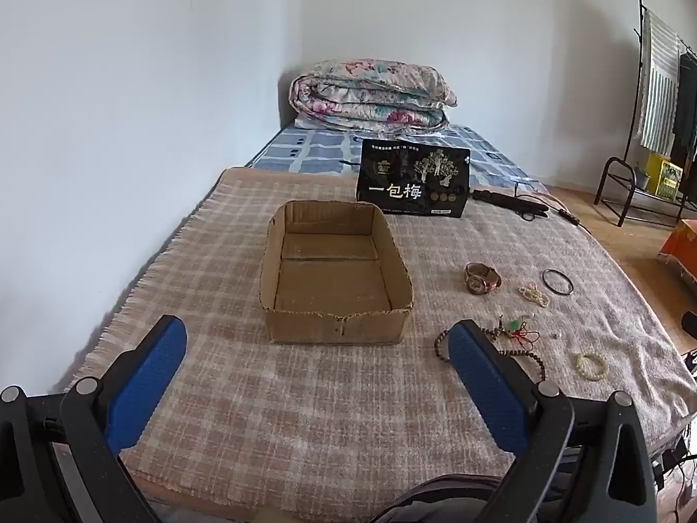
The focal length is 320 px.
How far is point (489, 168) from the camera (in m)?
1.007
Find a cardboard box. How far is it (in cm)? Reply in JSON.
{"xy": [334, 282], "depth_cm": 44.8}
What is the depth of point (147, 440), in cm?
23.2
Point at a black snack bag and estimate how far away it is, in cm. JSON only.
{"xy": [405, 178], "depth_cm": 61.6}
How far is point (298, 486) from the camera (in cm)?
20.8
